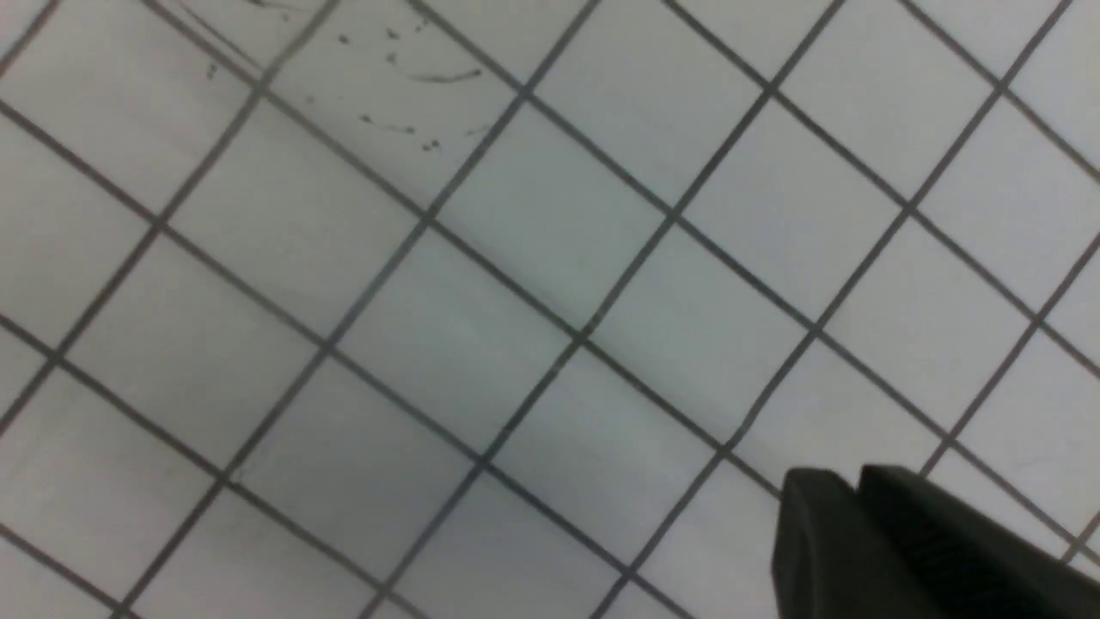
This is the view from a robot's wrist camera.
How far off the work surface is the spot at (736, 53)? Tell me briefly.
The spot at (736, 53) is 0.0 cm above the work surface.
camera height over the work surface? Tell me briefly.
The camera is 19.5 cm above the work surface.
